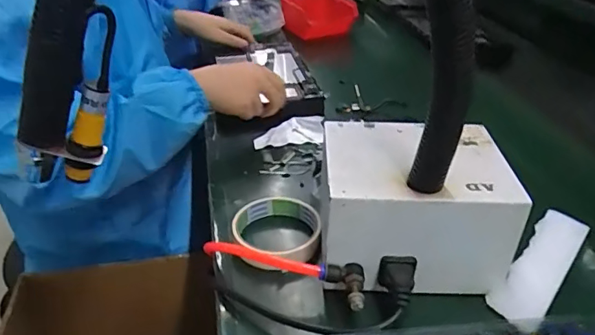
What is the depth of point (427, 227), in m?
0.384
